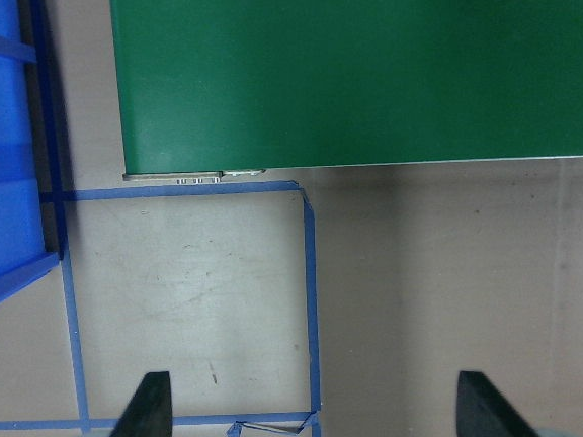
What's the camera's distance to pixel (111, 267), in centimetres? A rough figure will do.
46 centimetres
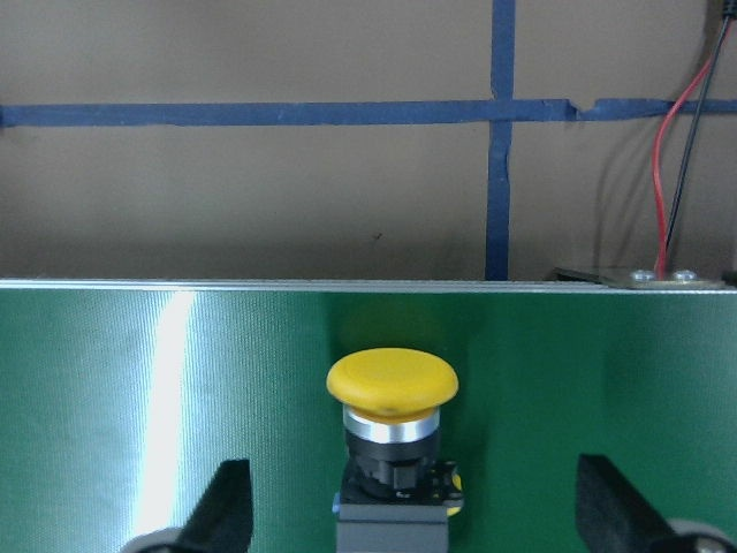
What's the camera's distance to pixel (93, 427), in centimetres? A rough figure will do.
19 centimetres
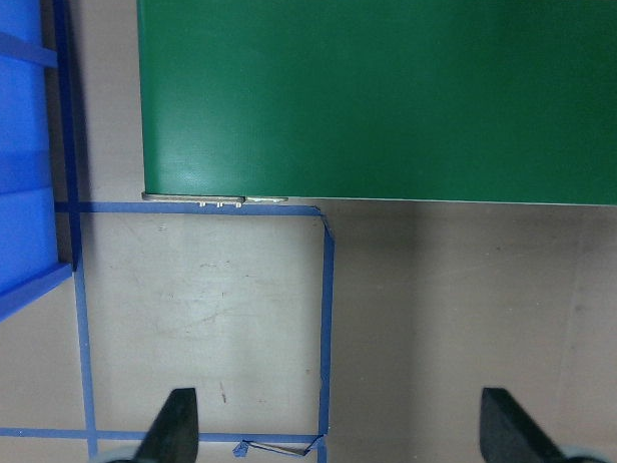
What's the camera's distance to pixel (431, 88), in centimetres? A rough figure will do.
35 centimetres
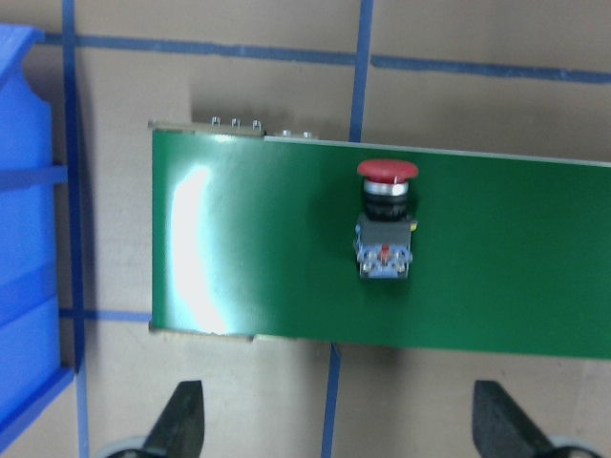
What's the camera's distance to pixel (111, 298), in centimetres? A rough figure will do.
41 centimetres
